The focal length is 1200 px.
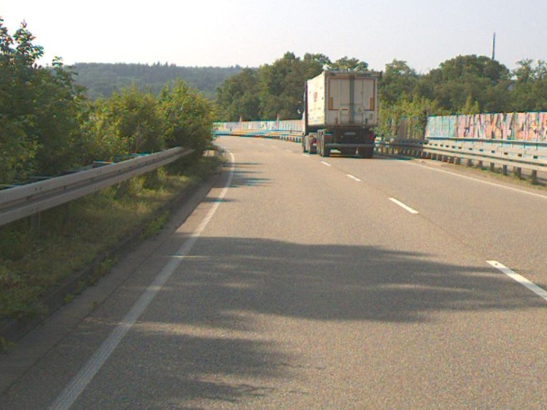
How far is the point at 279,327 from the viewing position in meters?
9.37

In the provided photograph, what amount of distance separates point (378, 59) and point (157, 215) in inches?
1434

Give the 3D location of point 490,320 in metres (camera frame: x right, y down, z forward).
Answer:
(1.76, 0.89, 9.73)

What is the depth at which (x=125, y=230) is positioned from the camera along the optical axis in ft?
50.3

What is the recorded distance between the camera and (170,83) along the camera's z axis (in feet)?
106

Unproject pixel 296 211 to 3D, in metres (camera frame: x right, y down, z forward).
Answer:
(0.42, 0.11, 21.78)

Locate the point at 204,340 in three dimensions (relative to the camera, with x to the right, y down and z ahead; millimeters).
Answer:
(-497, 927, 8757)

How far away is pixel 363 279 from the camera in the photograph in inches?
483

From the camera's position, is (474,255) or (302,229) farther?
(302,229)

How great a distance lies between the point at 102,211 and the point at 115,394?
10.8m

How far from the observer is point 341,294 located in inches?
440

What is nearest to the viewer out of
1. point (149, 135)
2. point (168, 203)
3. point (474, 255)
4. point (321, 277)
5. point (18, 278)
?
point (18, 278)

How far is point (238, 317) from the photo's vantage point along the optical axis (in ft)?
32.1

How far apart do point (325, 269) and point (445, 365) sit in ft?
17.2

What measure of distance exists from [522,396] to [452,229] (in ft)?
37.5

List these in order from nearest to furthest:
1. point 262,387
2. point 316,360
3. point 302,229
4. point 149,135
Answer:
point 262,387
point 316,360
point 302,229
point 149,135

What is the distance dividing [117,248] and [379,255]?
3.18 m

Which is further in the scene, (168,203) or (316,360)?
(168,203)

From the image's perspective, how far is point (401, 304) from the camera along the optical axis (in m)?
10.5

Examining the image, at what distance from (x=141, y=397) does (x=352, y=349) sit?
196cm

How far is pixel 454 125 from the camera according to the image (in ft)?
204

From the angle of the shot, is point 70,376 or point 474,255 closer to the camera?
point 70,376

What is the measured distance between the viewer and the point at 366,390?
7188mm
